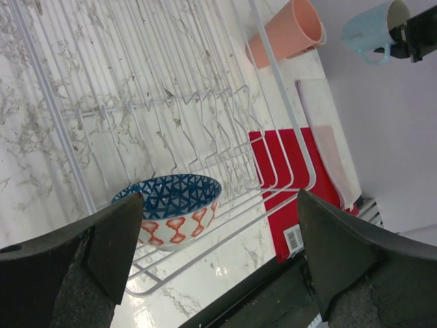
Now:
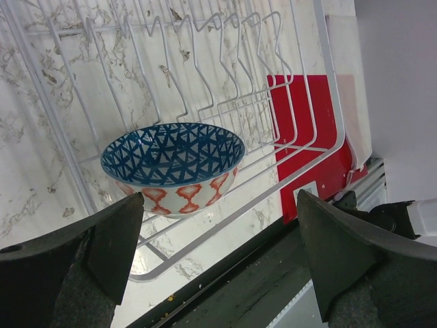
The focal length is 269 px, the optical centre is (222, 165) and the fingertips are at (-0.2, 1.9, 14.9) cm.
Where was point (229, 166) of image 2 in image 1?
[207, 203]
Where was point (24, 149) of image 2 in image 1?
[52, 202]
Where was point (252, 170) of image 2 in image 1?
[238, 211]
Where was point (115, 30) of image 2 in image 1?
[122, 109]
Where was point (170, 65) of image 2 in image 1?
[165, 131]
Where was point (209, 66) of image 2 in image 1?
[198, 129]
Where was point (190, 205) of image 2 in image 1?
[178, 235]
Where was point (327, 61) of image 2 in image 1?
[291, 117]
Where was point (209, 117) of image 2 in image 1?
[200, 169]
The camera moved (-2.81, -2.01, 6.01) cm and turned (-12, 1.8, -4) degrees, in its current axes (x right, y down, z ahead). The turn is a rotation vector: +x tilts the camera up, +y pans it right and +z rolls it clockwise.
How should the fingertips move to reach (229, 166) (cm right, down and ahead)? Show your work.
Same point in image 1: (207, 203)
Lens distortion: small
Without the rotation = (207, 203) rotated by (12, -1.8, 4) degrees = (198, 145)
Disparity in x = 198 - 229 = -31 px
Pixels from centre = 198 - 222 = -24 px
Depth = (focal length * move right - pixels from centre * move ahead) / disparity = (269 * (-2.81) - (-24) * 6.01) / (-31) = (-755.89 - (-144.24)) / (-31) = -611.65 / (-31) = 19.7 cm
Right of the camera = (x - centre x) * depth / focal length = (229 - 222) * 19.7 / 269 = 0.5 cm
Down from the camera = (y - centre y) * depth / focal length = (166 - 165) * 19.7 / 269 = 0.1 cm
Offset = (right, down, depth) - fingertips = (0.5, 0.1, 19.7) - (-0.2, 1.9, 14.9) = (0.7, -1.8, 4.8) cm
If I closed now, would that point be between the fingertips? no
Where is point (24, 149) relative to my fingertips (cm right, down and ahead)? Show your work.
Same point in image 1: (52, 202)
Lens distortion: small, but the parallax is too slight for a reliable depth
Depth by eye ≈ 22.3 cm
Right of the camera ≈ -16.7 cm
Down from the camera ≈ -1.3 cm
Offset = (right, down, depth) - fingertips = (-16.7, -1.3, 22.3) - (-0.2, 1.9, 14.9) = (-16.5, -3.2, 7.4) cm
If I closed now, would that point be between the fingertips? no
